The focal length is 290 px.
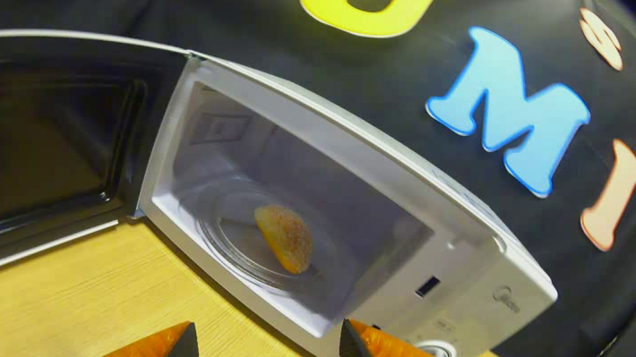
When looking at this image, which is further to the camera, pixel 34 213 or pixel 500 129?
pixel 500 129

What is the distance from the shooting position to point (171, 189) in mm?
323

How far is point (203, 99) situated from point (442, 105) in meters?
0.45

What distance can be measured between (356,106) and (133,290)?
0.54 metres

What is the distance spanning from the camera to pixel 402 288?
21.2 cm

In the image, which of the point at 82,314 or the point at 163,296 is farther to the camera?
the point at 163,296

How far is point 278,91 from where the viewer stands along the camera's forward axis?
226 millimetres

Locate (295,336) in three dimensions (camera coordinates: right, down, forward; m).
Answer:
(-0.018, 0.189, 0.260)

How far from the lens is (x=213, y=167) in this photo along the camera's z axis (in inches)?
15.75

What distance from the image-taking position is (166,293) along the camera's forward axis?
9.69 inches

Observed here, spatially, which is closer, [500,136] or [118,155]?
[118,155]

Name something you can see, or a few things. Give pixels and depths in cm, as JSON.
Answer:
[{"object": "microwave", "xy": [476, 288], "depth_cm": 16.5}]

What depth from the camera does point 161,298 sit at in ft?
0.78

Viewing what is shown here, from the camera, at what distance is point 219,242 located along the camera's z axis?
0.995 ft

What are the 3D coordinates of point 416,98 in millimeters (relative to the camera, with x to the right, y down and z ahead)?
(207, -187, 544)

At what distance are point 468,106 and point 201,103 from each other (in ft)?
1.63

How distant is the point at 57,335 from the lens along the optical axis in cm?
12.7

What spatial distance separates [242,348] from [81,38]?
0.35 metres
